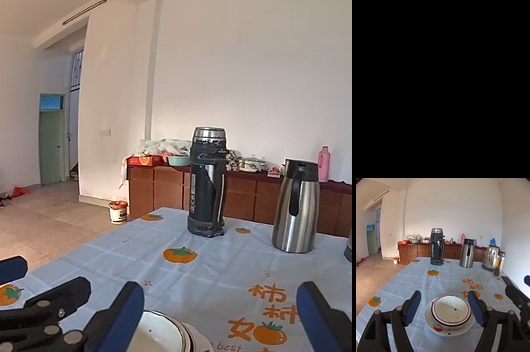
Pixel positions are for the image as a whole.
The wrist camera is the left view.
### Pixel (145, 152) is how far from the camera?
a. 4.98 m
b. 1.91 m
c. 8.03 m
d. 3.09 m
d. 3.09 m

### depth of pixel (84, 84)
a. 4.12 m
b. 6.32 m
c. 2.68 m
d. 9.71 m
a. 4.12 m

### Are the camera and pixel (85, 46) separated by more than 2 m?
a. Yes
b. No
a. Yes

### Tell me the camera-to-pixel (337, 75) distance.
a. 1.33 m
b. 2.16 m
b. 2.16 m

